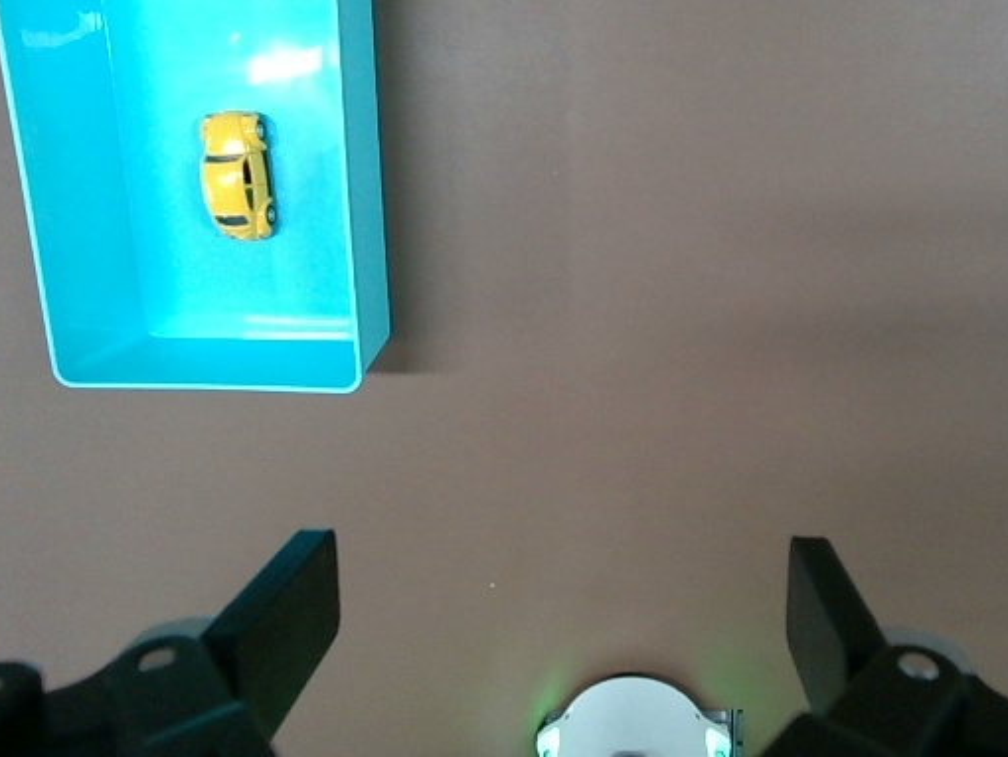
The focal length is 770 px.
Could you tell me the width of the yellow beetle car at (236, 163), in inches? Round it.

2

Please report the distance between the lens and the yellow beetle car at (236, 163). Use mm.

608

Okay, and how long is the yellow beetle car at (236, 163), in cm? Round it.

10

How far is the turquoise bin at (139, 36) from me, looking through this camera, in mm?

620

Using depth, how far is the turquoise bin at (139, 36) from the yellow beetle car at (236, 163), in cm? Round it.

14

